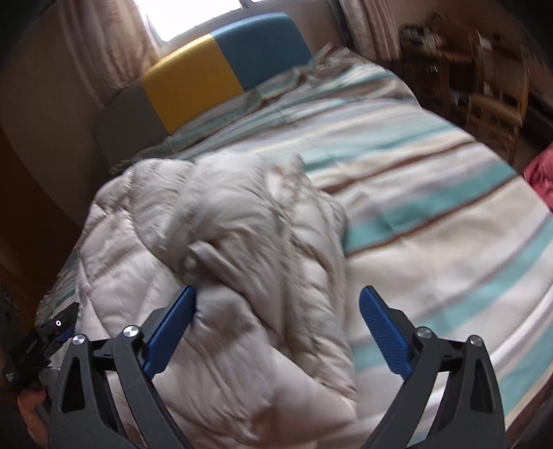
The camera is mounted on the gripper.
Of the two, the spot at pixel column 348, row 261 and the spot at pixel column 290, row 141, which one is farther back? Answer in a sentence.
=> Comparing the spot at pixel column 290, row 141 and the spot at pixel column 348, row 261, the more distant object is the spot at pixel column 290, row 141.
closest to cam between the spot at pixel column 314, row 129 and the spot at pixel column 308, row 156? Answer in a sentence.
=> In this photo, of the spot at pixel column 314, row 129 and the spot at pixel column 308, row 156, the one closer to the camera is the spot at pixel column 308, row 156.
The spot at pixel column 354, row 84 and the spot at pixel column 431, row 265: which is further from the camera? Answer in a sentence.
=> Of the two, the spot at pixel column 354, row 84 and the spot at pixel column 431, row 265, the farther is the spot at pixel column 354, row 84.
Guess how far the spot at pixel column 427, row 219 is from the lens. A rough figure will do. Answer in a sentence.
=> Seen from the camera, the spot at pixel column 427, row 219 lies at a depth of 17 cm.
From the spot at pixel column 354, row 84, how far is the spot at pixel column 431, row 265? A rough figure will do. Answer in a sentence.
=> The direct distance between the spot at pixel column 354, row 84 and the spot at pixel column 431, row 265 works out to 61 cm.
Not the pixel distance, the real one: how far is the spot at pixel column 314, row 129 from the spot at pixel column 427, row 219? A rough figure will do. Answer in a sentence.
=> The distance from the spot at pixel column 314, row 129 to the spot at pixel column 427, row 219 is 24 cm.
